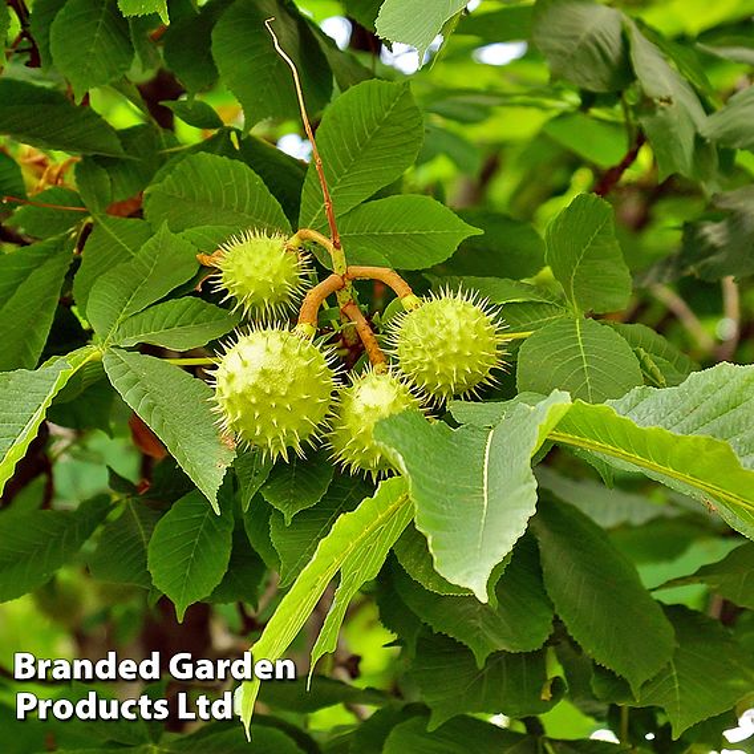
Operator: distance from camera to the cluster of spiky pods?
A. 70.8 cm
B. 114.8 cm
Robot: A
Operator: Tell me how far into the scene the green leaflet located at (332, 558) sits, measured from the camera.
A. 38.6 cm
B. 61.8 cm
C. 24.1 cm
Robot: B
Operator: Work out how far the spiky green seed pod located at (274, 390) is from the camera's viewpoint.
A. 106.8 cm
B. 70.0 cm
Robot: B
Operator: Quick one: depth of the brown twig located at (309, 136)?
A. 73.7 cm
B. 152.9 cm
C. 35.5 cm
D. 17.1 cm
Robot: A
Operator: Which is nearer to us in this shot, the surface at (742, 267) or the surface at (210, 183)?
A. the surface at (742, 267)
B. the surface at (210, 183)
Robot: B
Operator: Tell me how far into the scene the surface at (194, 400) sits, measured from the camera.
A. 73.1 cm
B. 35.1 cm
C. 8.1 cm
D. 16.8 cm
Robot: A
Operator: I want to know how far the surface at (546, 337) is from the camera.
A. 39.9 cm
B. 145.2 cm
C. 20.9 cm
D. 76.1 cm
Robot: D
